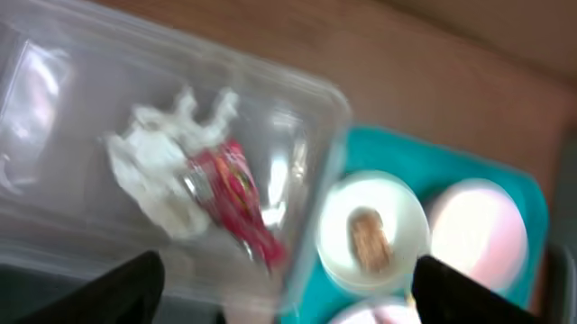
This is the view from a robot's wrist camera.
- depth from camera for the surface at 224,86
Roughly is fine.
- About 305 mm.
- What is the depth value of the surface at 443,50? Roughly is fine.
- About 366 mm.
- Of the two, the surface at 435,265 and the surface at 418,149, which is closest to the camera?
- The surface at 435,265.
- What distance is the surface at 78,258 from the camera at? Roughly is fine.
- About 294 mm.
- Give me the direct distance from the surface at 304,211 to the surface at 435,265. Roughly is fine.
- About 248 mm.
